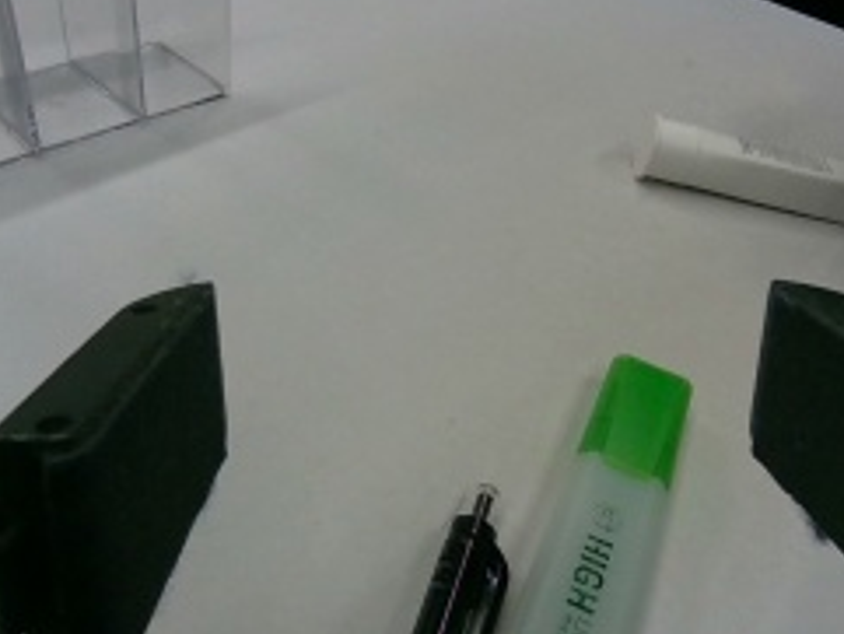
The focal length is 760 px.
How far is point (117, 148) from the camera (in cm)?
27.6
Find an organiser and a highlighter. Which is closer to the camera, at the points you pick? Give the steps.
Organiser: pixel (12, 12), depth: about 23.3 cm
Highlighter: pixel (607, 537), depth: about 16.7 cm
Depths: 16.7 < 23.3
Closer to the camera: highlighter
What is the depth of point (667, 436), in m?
0.19
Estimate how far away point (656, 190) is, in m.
0.31
